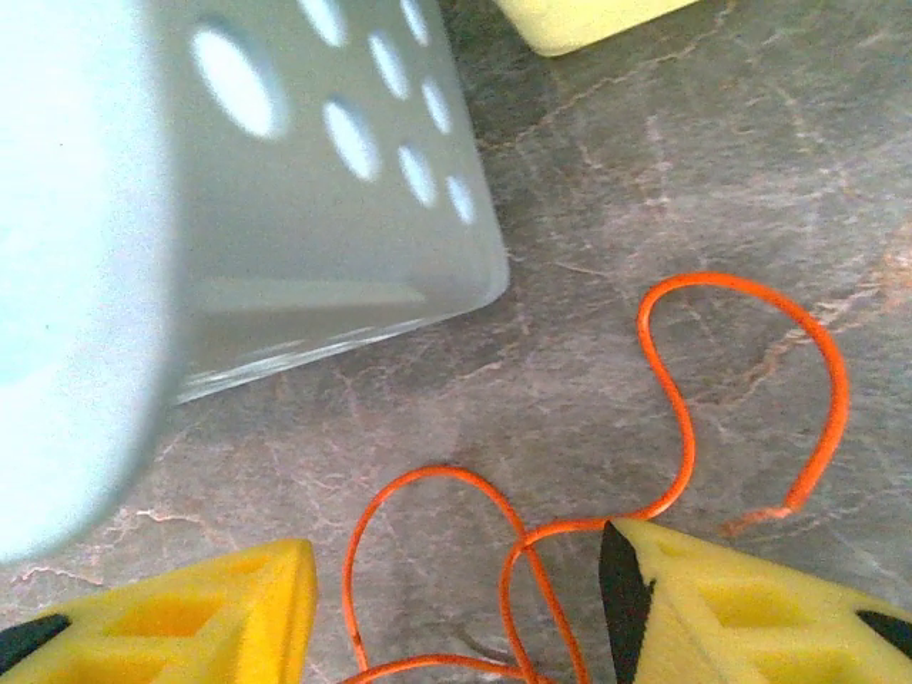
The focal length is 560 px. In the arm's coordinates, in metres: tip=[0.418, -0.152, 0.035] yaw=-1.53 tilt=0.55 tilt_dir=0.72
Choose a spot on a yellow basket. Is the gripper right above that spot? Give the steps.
Yellow basket: pixel (559, 27)
Where the gripper would land: (493, 512)
Error right in the image ≈ 0.018 m
Error up in the image ≈ 0.083 m
Image right, in the arm's axes = (cos(yaw), sin(yaw)) = (cos(-1.53), sin(-1.53)) = (0.041, -0.999)
Image up, in the arm's axes = (-sin(yaw), cos(yaw)) = (0.999, 0.041)
Move = error right · image right + error up · image up = 0.018 · (0.041, -0.999) + 0.083 · (0.999, 0.041) = (0.084, -0.015) m
New position = tip + move = (0.418, -0.152) + (0.084, -0.015) = (0.502, -0.167) m
Length of the move = √(0.084² + (-0.015)²) = 0.085 m
Lined up (within 0.02 m)? 0.085 ≥ 0.02, so no
